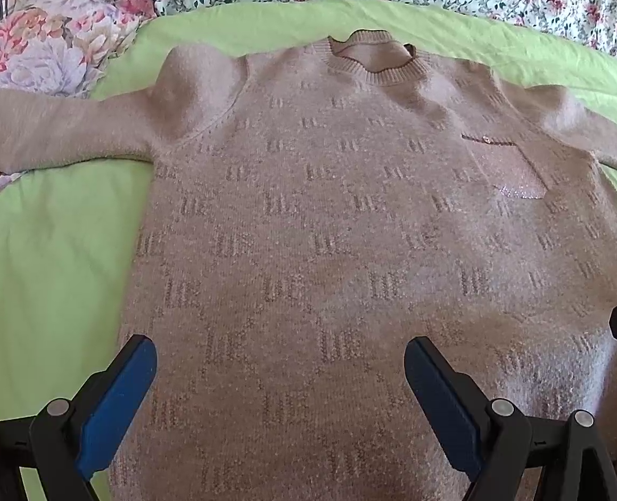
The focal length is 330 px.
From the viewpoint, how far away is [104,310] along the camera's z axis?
0.205 meters

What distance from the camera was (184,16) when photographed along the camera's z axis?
457 mm

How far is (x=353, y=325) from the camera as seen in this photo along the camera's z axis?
0.195m

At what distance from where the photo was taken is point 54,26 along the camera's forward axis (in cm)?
32.6

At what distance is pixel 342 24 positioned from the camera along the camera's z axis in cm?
43.8

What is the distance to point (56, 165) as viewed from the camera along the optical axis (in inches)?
11.48

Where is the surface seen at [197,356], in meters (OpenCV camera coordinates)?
(-0.065, 0.064, 0.181)

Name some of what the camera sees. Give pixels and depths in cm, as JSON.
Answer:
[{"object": "flowered pillow", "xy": [42, 44], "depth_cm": 31.5}, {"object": "beige knit sweater", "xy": [340, 236], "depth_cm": 23.7}, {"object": "green sheet", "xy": [36, 262], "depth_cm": 22.9}]

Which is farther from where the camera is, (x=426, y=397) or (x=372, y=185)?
(x=372, y=185)

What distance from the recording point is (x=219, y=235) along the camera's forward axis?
0.776 feet

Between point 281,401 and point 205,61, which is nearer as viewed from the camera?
point 281,401

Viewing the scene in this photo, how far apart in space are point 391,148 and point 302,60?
0.630ft

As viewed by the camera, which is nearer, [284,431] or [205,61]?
[284,431]

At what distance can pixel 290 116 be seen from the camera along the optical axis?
324 millimetres

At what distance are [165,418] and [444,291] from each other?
192 millimetres

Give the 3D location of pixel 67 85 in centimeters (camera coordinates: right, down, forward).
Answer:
(-38.7, -27.1, 37.8)

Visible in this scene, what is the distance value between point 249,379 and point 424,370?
0.363ft

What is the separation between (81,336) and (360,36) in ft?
1.576
